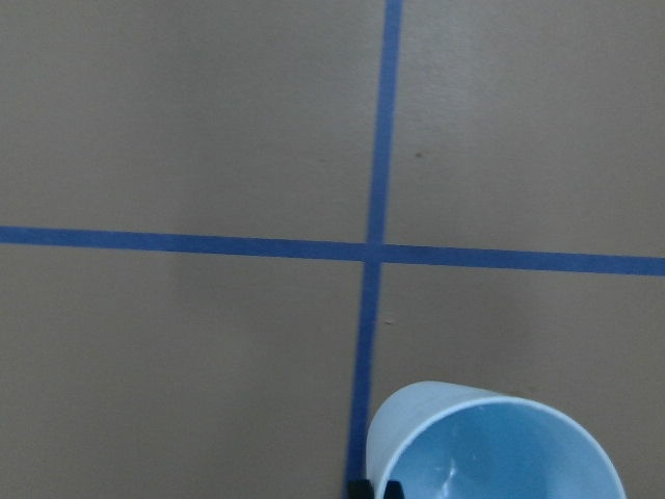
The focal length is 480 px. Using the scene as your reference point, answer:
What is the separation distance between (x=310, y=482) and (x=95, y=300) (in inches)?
5.81

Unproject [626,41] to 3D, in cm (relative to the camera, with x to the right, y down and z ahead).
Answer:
(16.7, -11.8, 27.2)

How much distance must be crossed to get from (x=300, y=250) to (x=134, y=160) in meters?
0.102

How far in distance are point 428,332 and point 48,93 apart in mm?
244

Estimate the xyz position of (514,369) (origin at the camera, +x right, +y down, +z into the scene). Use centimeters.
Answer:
(9.7, 6.5, 25.5)

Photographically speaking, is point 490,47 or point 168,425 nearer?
point 168,425

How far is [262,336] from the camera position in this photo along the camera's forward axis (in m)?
0.253

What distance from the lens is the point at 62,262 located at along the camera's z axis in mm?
254

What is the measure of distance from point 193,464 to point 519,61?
280 millimetres

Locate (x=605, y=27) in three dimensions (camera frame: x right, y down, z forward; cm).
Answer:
(15.5, -12.6, 27.2)

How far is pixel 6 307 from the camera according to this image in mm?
252

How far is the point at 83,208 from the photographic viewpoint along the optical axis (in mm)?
257

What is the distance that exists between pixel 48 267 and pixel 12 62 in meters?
0.116

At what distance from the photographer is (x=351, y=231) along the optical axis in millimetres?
259

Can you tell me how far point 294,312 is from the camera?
25.5 centimetres

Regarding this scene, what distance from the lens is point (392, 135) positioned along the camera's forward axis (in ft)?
0.865

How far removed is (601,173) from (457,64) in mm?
99

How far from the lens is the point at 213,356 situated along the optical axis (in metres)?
0.252

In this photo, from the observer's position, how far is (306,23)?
0.268m
